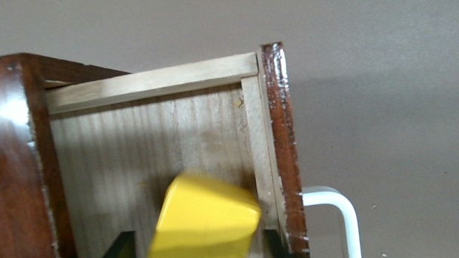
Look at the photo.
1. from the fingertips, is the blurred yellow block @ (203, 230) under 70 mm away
Yes.
